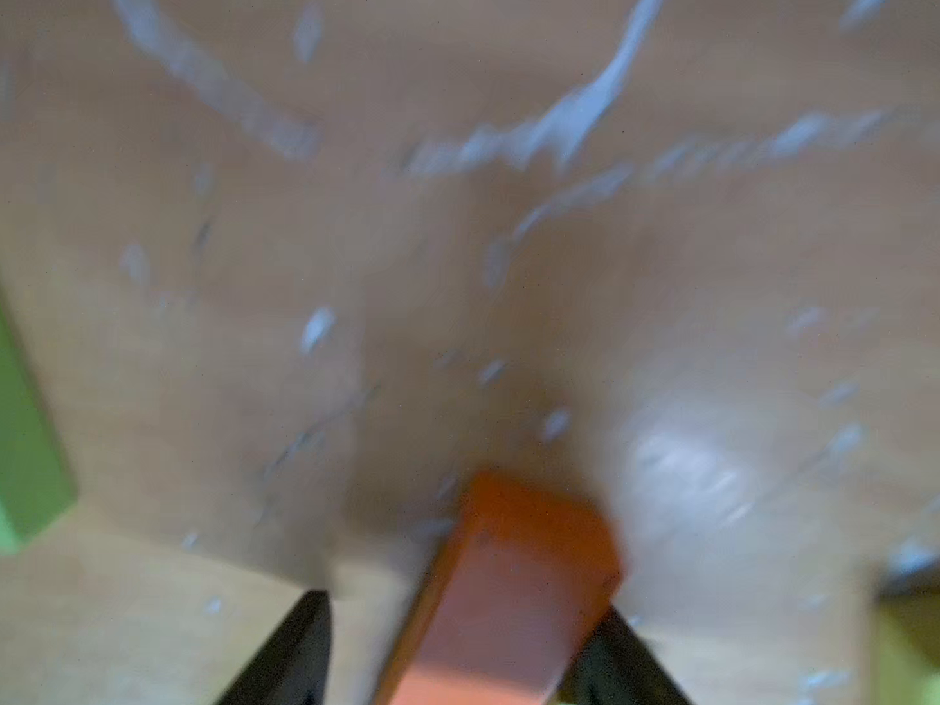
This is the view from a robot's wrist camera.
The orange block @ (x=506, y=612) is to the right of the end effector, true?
yes
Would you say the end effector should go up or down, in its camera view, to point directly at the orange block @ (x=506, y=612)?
up
